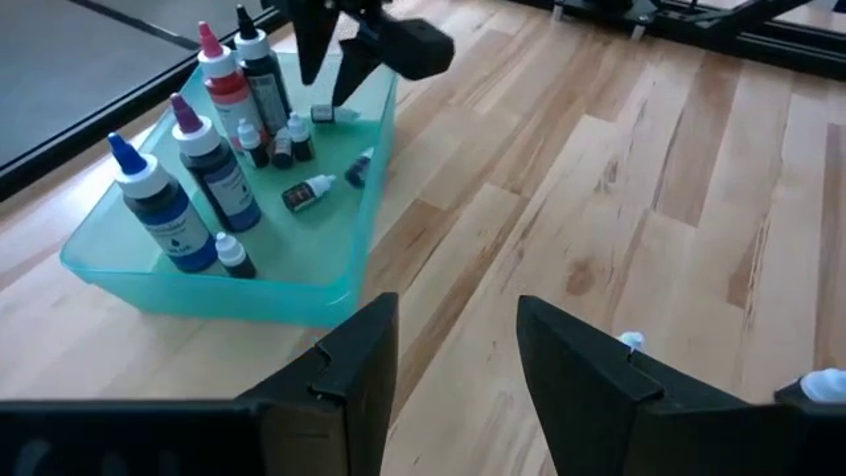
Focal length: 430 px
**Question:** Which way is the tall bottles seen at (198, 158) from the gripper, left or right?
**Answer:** Left, I think.

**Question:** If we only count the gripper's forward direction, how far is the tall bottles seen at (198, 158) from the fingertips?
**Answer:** 0.194 m along the approach axis.

